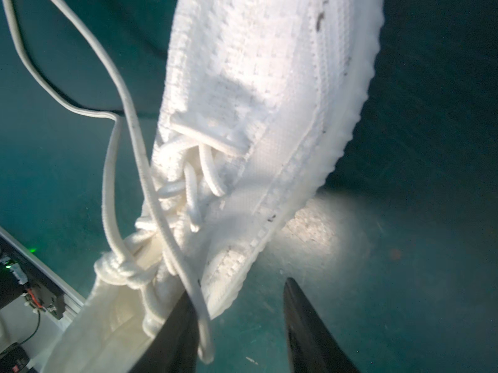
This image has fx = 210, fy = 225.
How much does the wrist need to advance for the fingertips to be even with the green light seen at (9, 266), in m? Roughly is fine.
0.17 meters from the fingertips.

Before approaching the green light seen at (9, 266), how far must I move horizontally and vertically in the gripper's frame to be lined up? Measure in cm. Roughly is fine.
Move the gripper 36 centimeters to the left and 19 centimeters down.

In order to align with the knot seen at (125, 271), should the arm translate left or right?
Should be left.

